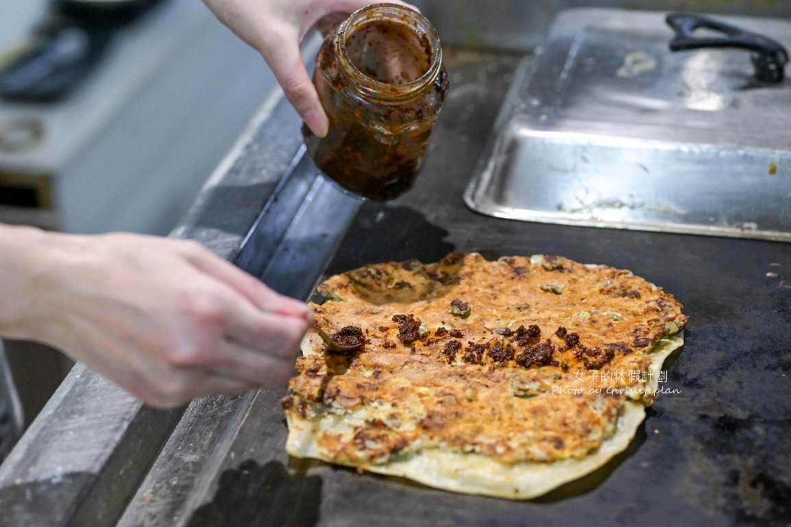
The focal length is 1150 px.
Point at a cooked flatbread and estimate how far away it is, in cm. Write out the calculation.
Pixel: (482, 370)
Edges: (289, 393), (682, 342)
Apparent span = sqrt((682 - 289)^2 + (393 - 342)^2) = 396 px
Real span ≈ 23.0 cm
Depth = focal length * real span / apparent span = 1150 * 23.0 / 396 = 66.8 cm
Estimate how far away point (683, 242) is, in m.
0.80
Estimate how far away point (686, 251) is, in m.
0.79
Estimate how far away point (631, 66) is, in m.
0.94
